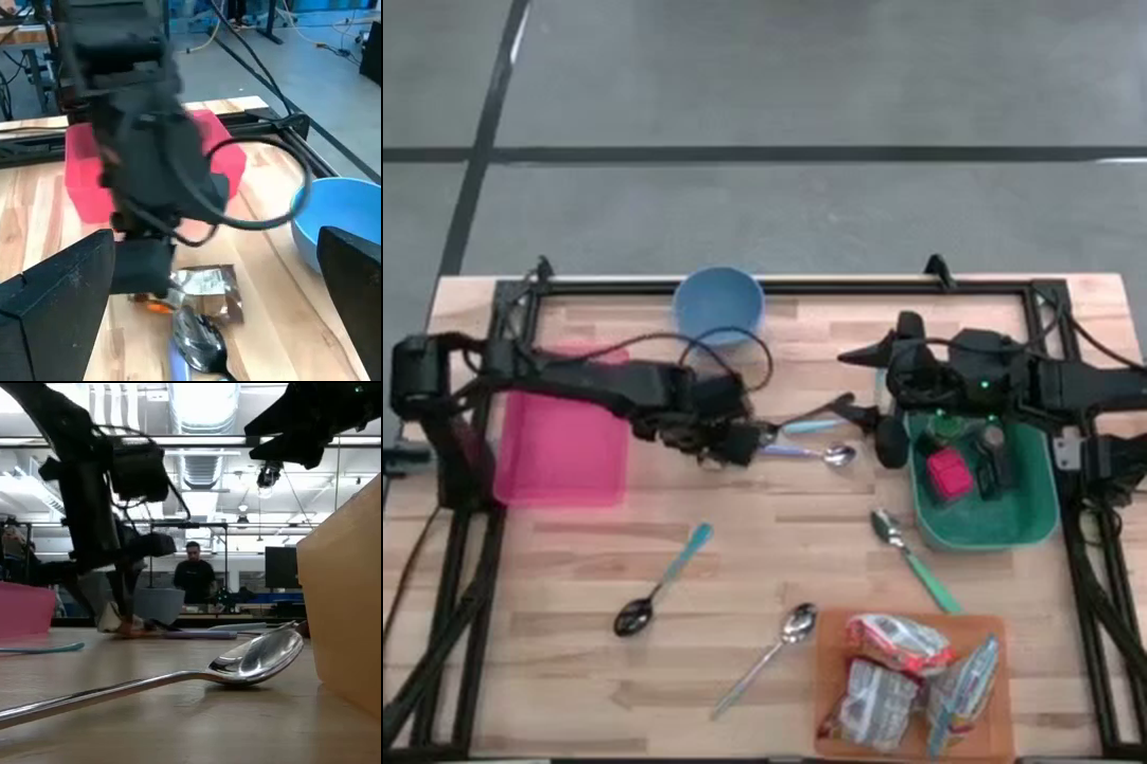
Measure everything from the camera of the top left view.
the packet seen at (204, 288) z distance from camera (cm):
36.2
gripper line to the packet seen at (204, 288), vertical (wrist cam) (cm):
down: 17.1
